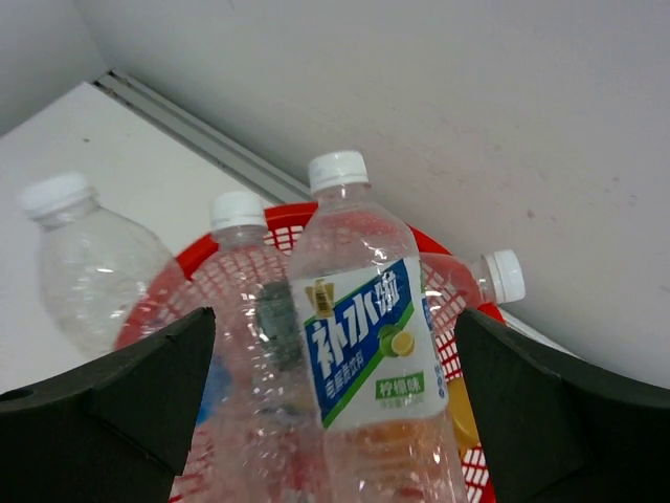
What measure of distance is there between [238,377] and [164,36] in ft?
1.772

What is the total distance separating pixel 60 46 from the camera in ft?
2.266

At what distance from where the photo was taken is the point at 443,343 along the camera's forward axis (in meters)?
0.269

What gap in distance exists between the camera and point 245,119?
23.51 inches

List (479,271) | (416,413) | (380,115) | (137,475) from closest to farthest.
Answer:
(137,475)
(416,413)
(479,271)
(380,115)

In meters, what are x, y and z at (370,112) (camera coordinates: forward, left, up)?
(0.438, -0.029, 0.153)

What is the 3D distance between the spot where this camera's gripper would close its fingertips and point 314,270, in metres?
0.042

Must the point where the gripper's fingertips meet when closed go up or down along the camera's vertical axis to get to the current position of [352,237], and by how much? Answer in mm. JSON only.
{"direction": "up", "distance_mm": 30}

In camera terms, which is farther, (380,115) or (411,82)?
(380,115)

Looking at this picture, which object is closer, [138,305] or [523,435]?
[523,435]

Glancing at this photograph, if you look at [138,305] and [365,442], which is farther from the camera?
[138,305]

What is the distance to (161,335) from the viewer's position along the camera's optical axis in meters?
0.112

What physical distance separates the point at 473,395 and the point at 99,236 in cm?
18.4

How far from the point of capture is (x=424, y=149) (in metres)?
0.429

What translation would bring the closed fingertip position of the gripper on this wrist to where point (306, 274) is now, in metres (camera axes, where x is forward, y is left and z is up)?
(0.040, 0.014, 0.014)

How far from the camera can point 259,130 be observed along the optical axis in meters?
0.594

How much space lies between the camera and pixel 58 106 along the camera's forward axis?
0.625 metres

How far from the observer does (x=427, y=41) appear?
339 mm

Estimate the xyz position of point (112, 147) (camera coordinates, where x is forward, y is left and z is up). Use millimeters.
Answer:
(595, 335, 159)

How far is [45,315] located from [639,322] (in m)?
0.656

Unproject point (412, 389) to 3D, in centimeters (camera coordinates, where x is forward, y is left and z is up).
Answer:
(17.3, -3.0, -5.6)

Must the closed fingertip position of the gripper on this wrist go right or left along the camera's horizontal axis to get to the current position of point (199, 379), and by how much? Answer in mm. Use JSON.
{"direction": "left", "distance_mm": 43}

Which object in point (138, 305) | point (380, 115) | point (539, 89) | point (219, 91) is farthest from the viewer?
point (219, 91)

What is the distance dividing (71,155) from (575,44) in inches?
24.69

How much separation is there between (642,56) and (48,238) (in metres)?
0.356

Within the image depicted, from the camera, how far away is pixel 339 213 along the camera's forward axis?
0.198m

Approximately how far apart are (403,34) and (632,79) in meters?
0.176
